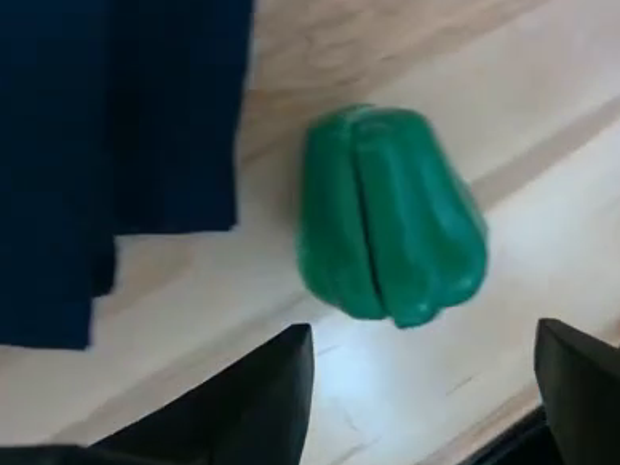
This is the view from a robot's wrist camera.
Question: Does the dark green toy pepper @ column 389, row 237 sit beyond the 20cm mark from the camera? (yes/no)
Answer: No.

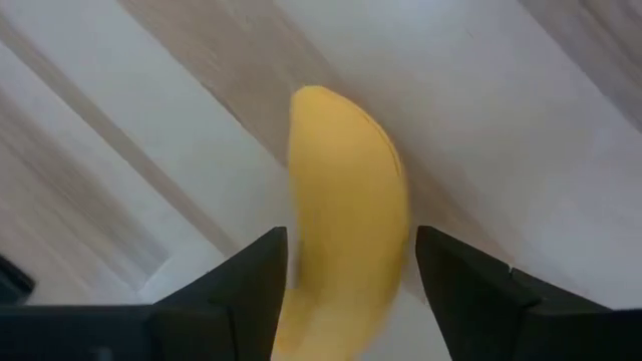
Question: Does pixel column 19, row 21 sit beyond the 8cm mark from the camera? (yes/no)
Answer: Yes.

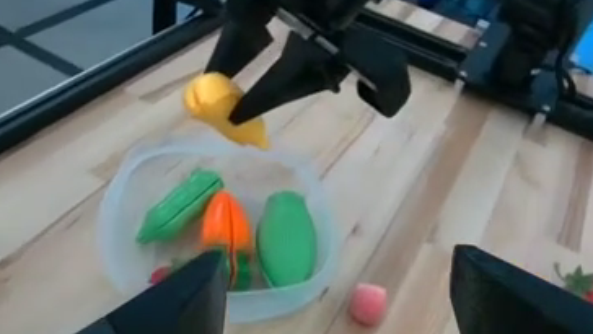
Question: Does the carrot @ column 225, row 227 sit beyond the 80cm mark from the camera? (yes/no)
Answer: No.

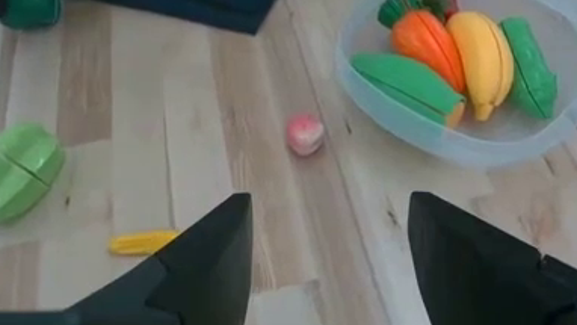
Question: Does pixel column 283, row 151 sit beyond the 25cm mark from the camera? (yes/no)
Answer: Yes.

